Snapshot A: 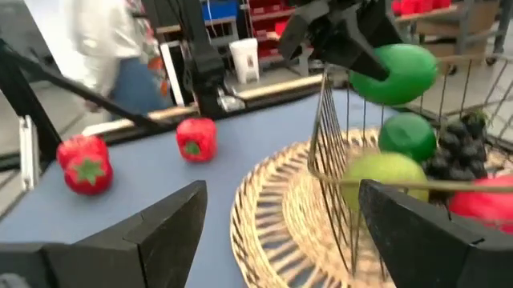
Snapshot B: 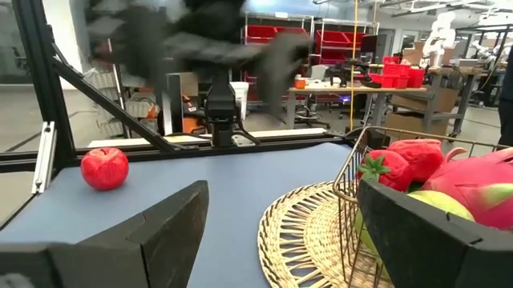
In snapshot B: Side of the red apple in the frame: left.
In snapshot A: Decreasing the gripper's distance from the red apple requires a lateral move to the right.
